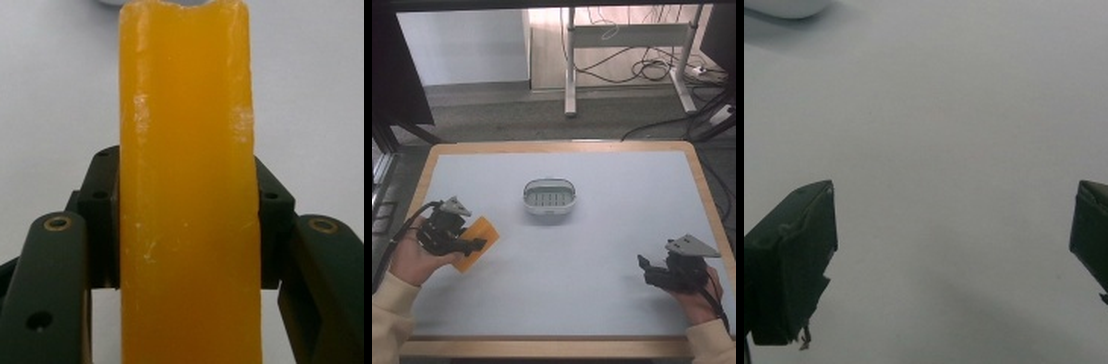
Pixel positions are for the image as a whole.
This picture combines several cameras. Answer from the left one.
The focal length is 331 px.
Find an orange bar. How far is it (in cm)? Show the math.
Location: (185, 188)
Opposite edges: (120, 183), (257, 181)
Size in pixels = sqrt((257 - 120)^2 + (183 - 181)^2) = 137 px
True size: about 3.3 cm
Distance from the camera = focal length * true size / size in pixels = 331 * 3.3 / 137 = 8.0 cm
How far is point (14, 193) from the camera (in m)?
0.21
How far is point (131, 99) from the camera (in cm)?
8.0
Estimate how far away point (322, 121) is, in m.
0.23
